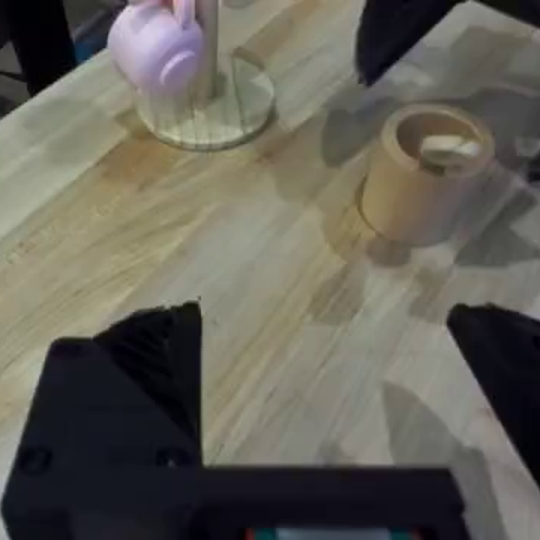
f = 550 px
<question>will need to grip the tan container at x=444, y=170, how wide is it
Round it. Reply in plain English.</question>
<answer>Side to side, the width of the tan container at x=444, y=170 is about 6 centimeters.</answer>
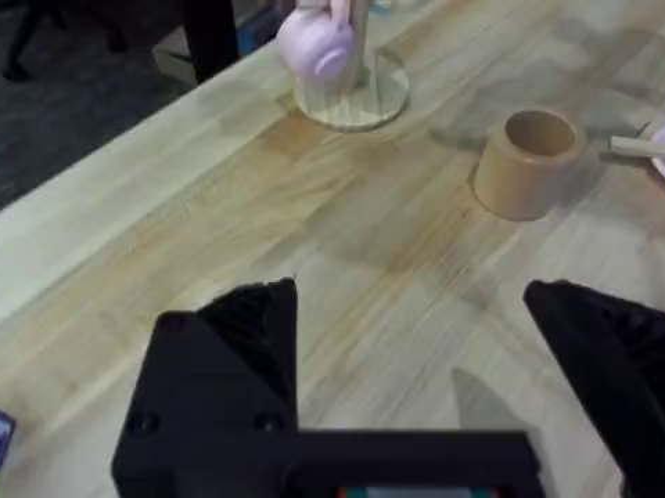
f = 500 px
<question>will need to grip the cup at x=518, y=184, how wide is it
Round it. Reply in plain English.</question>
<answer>Side to side, the width of the cup at x=518, y=184 is about 6 centimeters.</answer>
